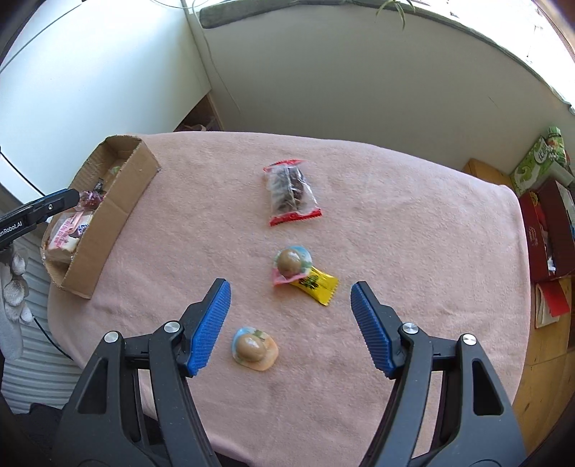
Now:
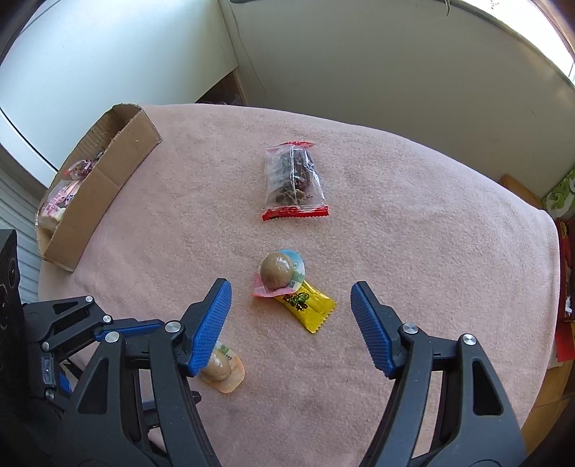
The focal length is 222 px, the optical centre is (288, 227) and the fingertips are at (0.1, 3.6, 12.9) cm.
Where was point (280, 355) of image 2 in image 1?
[303, 328]
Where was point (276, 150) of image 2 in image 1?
[272, 169]
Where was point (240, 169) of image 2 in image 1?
[243, 187]
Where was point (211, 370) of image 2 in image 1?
[249, 351]
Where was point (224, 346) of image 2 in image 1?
[257, 330]
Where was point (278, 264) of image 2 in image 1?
[290, 257]
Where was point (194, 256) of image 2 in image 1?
[217, 263]
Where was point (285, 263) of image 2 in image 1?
[295, 255]
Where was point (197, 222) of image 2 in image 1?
[214, 235]
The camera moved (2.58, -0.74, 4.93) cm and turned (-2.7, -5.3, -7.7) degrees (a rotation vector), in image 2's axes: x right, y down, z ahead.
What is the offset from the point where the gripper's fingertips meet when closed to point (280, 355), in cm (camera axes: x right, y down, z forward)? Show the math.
Match in image 1: (303, 328)
Lens distortion: too large to triangulate
Depth by eye ≈ 14.3 cm
Right of the camera ≈ -0.6 cm
Down from the camera ≈ 9.4 cm
Offset = (right, down, depth) − fingertips = (-0.6, 9.4, 14.3) − (0.1, 3.6, 12.9) = (-0.7, 5.8, 1.4) cm
Between the fingers? no
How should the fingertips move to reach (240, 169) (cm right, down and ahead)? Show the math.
Match in image 1: (243, 187)
Lens distortion: small
With the camera's turn undone = (243, 187) rotated by (2.7, 5.3, 7.7) degrees = (270, 172)
Parallax in x = 270 − 240 = 30 px
Pixels from centre = 270 − 288 = -18 px
Depth = (focal length × move right − pixels from centre × move ahead) ÷ parallax = (222 × 2.58 − (-18) × 4.93) ÷ 30 = (572.76 − (-88.74)) ÷ 30 = 661.5 ÷ 30 = 22.1 cm
Right of the camera ≈ -4.9 cm
Down from the camera ≈ -6.0 cm
Offset = (right, down, depth) − fingertips = (-4.9, -6.0, 22.1) − (0.1, 3.6, 12.9) = (-5.0, -9.6, 9.2) cm
Between the fingers? no
